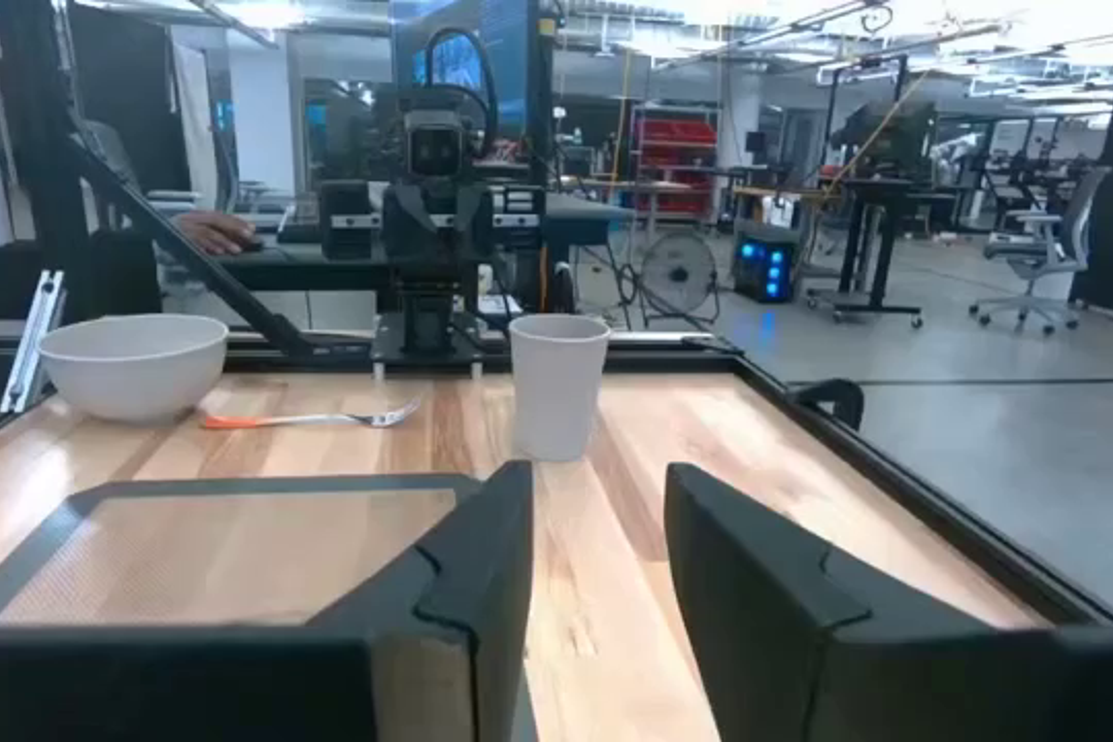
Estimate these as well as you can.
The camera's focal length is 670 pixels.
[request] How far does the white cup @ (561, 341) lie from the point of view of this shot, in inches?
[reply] 20.1 inches
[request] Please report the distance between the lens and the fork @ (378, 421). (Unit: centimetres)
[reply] 61.7 centimetres
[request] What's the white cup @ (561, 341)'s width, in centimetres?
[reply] 6.7 centimetres
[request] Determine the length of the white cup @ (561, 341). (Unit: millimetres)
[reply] 125 millimetres
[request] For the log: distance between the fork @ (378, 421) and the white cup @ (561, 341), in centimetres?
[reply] 20.8 centimetres
